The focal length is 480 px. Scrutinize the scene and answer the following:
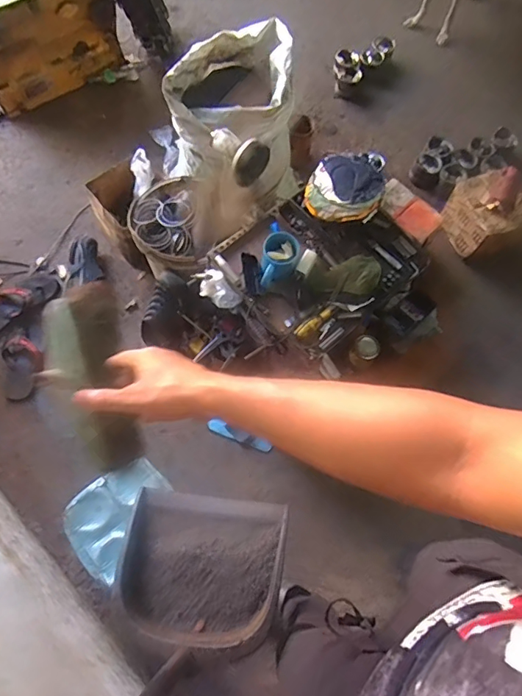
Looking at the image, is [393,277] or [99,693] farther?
[393,277]

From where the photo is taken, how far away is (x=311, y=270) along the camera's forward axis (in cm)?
113.2

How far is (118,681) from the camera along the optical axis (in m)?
1.021

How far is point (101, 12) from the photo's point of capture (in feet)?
5.449

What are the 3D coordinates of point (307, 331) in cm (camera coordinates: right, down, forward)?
(10.6, -3.8, 109.3)

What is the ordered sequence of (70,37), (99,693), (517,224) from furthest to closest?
(70,37) → (517,224) → (99,693)

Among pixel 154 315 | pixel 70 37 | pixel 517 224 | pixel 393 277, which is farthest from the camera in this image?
pixel 70 37

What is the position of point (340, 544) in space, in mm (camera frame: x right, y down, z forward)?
(203, 503, 1258)

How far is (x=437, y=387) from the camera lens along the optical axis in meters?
1.363

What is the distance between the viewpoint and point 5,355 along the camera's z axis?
139.9cm

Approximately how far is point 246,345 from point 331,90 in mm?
1189

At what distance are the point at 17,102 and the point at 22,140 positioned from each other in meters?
0.133

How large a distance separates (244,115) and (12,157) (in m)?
0.951

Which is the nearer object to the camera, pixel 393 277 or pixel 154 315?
pixel 393 277

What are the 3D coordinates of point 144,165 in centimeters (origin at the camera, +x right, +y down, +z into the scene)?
(-35.4, -55.4, 145.2)

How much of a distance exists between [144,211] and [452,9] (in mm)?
1742

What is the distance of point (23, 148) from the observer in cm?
168.8

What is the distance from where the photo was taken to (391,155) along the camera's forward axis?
1799 millimetres

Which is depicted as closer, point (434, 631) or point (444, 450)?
point (444, 450)

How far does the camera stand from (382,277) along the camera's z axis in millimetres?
1116

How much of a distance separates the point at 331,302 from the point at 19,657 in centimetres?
88.5

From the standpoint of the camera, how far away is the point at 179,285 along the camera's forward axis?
1.256 m

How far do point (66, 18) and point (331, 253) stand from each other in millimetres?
1234
